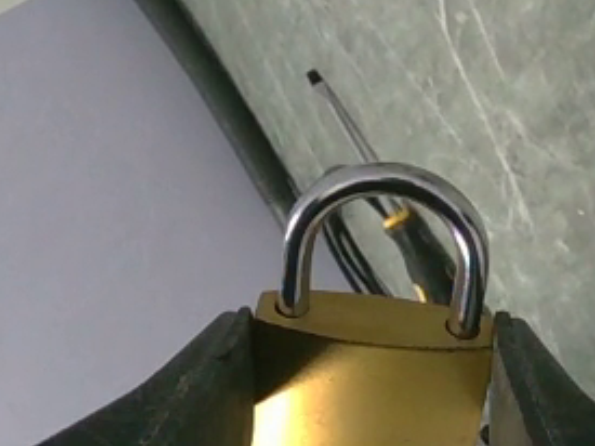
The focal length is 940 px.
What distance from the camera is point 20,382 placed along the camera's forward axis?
2.308 ft

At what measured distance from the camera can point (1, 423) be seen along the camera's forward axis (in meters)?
0.698

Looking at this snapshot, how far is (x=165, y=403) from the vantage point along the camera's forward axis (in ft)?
0.341

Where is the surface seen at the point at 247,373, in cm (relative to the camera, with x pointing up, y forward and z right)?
(-2.1, 13.2, -0.6)

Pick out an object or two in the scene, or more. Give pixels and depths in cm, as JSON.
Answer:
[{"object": "small brass padlock", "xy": [371, 390], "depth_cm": 14.3}]

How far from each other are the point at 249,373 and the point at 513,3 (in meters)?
0.260

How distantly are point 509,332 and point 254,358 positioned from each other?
0.037 metres

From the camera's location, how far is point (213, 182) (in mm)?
749

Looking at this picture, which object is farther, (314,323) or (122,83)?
(122,83)

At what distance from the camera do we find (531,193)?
428 millimetres

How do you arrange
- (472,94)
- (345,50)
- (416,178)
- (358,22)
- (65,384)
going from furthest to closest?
(65,384)
(345,50)
(358,22)
(472,94)
(416,178)

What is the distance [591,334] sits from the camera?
0.460 m

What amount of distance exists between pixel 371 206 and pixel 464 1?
250mm

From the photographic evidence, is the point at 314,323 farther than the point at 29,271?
No

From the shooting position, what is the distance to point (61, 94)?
2.397ft

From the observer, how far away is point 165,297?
0.732 metres

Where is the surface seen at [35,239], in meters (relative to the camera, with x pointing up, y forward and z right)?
(-0.012, 0.716, -0.189)
